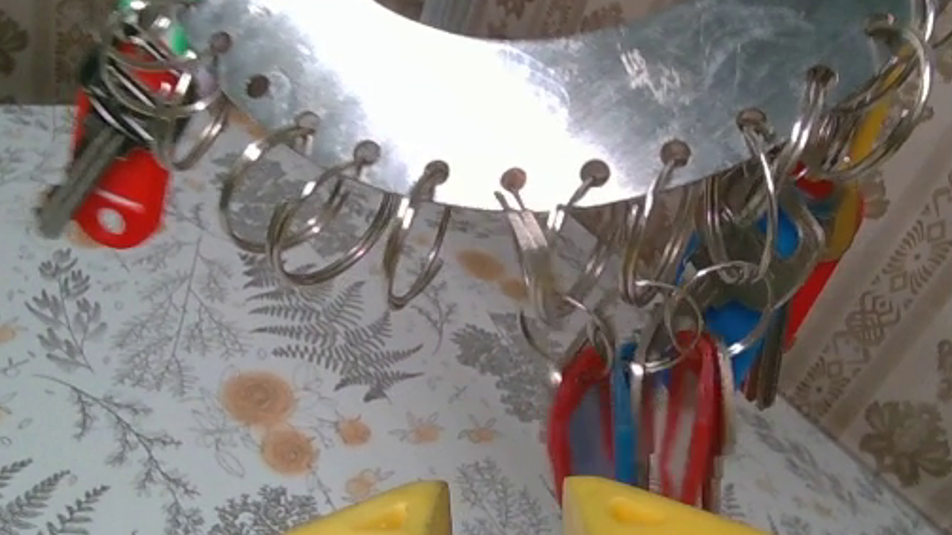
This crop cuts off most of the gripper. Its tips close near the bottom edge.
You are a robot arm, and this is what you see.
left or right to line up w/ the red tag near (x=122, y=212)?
Left.
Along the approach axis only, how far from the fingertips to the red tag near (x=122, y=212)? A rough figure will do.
3 inches.
